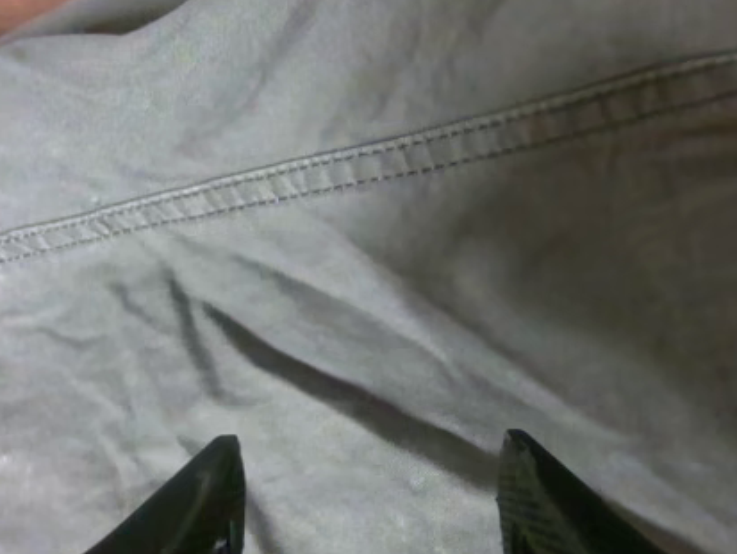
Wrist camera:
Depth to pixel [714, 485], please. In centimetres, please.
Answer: around 14.0 cm
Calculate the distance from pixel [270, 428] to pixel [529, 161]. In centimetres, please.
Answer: around 10.4 cm
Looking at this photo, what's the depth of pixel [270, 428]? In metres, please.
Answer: around 0.171 m
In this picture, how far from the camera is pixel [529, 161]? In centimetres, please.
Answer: around 14.5 cm
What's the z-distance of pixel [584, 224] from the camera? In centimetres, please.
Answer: around 14.3 cm
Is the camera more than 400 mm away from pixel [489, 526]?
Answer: no
